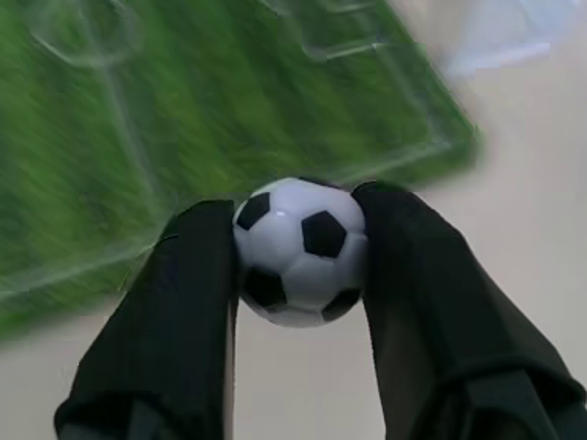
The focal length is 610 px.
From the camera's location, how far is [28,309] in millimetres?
168

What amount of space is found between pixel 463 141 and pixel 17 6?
0.174 m

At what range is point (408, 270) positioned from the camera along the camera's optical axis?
2.92 inches

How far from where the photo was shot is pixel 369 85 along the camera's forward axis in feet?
0.761

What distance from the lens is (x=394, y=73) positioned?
0.778 feet

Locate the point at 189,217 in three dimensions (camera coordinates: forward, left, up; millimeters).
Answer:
(85, 14, 0)

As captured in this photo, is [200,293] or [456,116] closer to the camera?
[200,293]

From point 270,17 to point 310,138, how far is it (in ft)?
0.192

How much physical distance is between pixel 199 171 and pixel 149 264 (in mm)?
127

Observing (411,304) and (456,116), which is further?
(456,116)

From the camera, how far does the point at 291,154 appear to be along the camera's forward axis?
8.31 inches

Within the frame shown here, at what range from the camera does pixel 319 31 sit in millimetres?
240

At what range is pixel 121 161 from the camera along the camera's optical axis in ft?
0.643

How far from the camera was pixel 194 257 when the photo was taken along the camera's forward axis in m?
0.075

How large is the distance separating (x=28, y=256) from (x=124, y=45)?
0.288 feet

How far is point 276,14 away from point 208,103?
0.054m

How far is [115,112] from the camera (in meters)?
0.204

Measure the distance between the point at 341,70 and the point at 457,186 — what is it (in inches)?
2.43

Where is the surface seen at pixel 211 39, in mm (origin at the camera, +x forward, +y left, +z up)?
(228, 31, 69)

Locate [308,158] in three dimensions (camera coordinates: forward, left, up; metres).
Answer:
(0.212, -0.005, 0.021)
